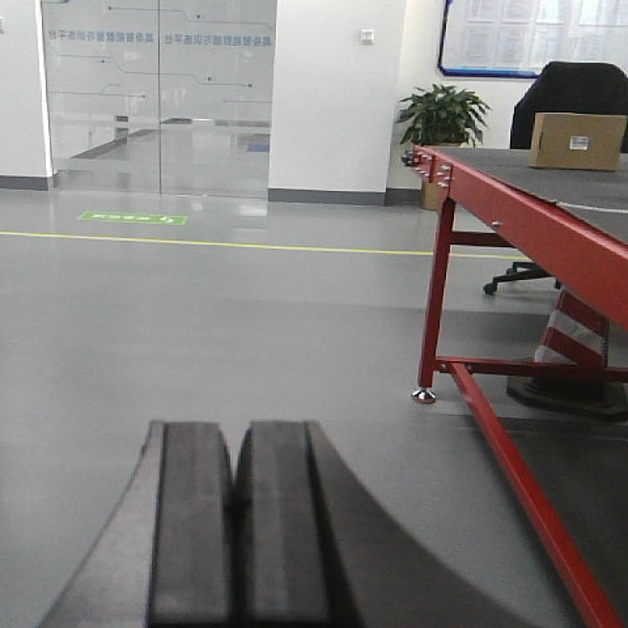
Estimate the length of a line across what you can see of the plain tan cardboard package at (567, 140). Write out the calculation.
True size ≈ 24.4 cm
Endpoints: (533, 139), (621, 142)
Size in the image = √((621 - 533)² + (142 - 139)²) = 88 px
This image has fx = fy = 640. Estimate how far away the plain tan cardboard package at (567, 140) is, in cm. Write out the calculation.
Distance from the camera = focal length · true size / size in the image = 640 · 24.4 / 88 = 177.5 cm
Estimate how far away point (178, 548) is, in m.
0.085
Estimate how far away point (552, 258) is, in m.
1.135
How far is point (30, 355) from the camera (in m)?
2.303
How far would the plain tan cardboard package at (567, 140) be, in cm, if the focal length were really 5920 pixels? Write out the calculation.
Distance from the camera = focal length · true size / size in the image = 5920 · 24.4 / 88 = 1641.5 cm
